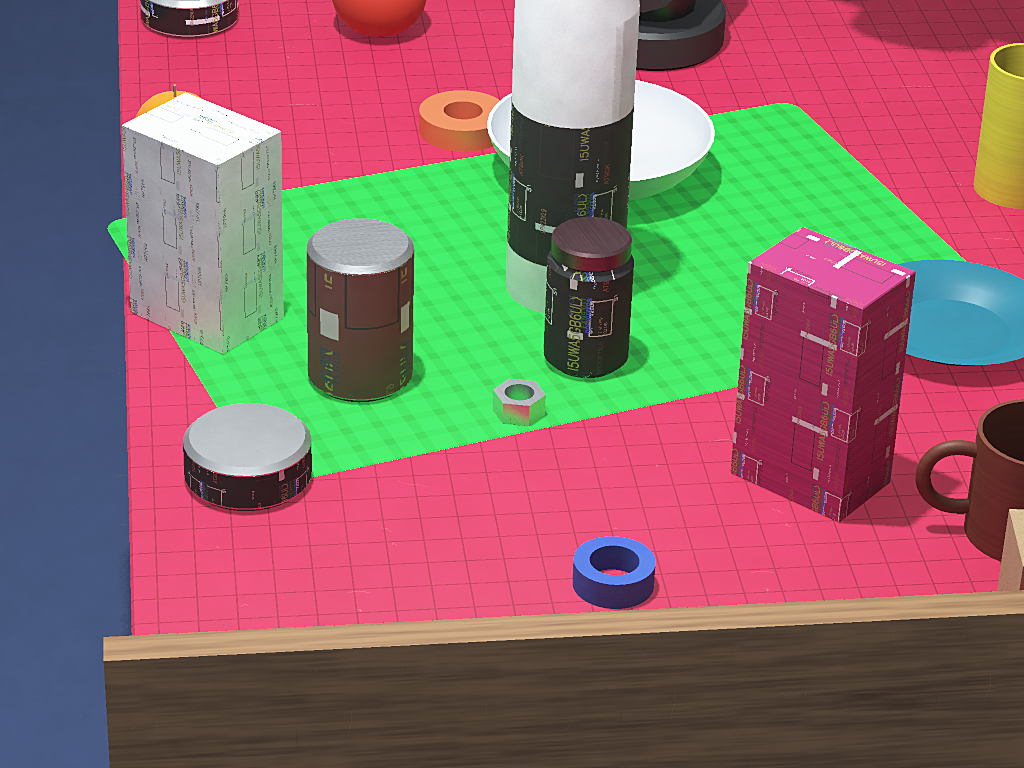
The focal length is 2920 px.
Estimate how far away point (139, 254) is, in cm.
209.4
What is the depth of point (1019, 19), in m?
2.59
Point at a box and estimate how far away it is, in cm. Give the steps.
Position in the image: (204, 221)
Edge pixels: (200, 99), (209, 347)
Size in pixels = sqrt((209 - 200)**2 + (347 - 99)**2) = 248 px
Actual size ~ 17.6 cm
Depth = focal length * actual size / size in pixels = 2920 * 17.6 / 248 = 207.2 cm
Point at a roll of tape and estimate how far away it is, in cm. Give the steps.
Position in the image: (457, 120)
Edge pixels: (419, 115), (486, 123)
Size in pixels = sqrt((486 - 419)**2 + (123 - 115)**2) = 67 px
Actual size ~ 5.5 cm
Depth = focal length * actual size / size in pixels = 2920 * 5.5 / 67 = 239.7 cm
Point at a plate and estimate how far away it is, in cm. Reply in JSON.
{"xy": [965, 313], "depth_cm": 215.5}
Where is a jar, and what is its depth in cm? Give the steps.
Position in the image: (588, 297)
Edge pixels: (584, 377), (592, 217)
Size in pixels = sqrt((592 - 584)**2 + (377 - 217)**2) = 160 px
Actual size ~ 11.3 cm
Depth = focal length * actual size / size in pixels = 2920 * 11.3 / 160 = 206.2 cm
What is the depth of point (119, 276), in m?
3.91
